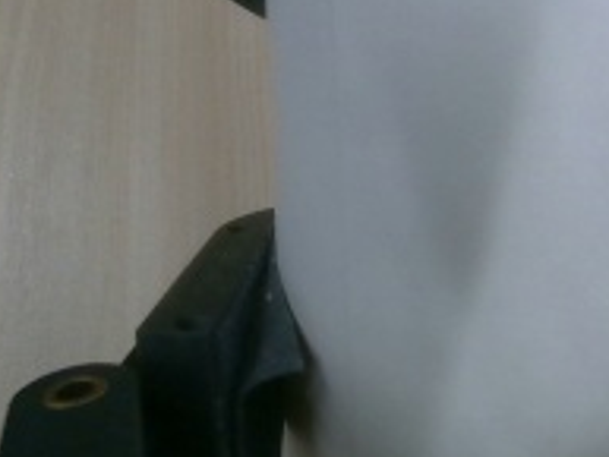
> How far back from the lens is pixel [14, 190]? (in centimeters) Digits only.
20.3
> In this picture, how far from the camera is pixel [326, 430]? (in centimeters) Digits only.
7.2
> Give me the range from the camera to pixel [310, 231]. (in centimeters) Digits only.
6.6
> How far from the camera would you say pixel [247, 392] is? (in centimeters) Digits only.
6.6
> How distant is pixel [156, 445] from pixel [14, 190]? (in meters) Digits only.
0.155
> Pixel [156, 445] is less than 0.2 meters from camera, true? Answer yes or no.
Yes
